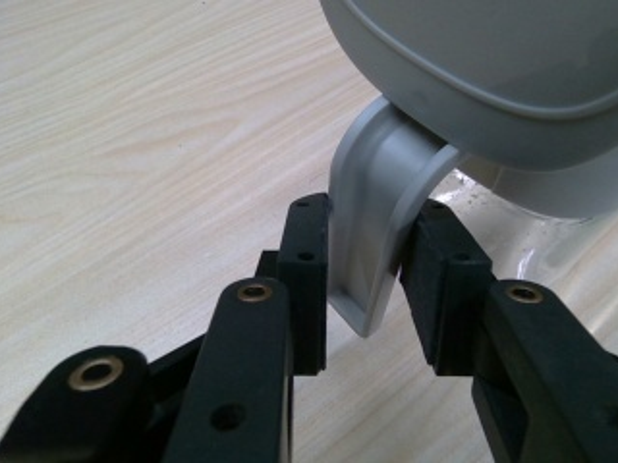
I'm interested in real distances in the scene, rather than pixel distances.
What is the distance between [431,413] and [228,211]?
11.7 cm

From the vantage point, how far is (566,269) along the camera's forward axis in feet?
0.539

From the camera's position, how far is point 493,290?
75 millimetres

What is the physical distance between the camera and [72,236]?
18.6cm

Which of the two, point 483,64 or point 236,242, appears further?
point 236,242

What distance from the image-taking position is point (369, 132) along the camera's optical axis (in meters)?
0.088

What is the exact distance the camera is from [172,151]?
0.701ft

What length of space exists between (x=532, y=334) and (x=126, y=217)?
0.572 feet

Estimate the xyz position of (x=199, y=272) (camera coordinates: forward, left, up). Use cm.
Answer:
(17.2, 4.4, -1.7)

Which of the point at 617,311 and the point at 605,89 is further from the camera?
the point at 617,311

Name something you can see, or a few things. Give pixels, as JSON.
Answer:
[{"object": "lid", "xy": [549, 68]}]

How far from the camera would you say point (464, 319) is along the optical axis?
0.081 m

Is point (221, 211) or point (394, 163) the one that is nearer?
point (394, 163)

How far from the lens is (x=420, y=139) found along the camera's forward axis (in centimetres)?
8.5

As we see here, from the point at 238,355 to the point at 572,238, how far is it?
0.167m

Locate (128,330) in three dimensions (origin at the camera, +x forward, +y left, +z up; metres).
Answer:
(0.160, 0.067, -0.037)

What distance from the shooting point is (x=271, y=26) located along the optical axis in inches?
10.99
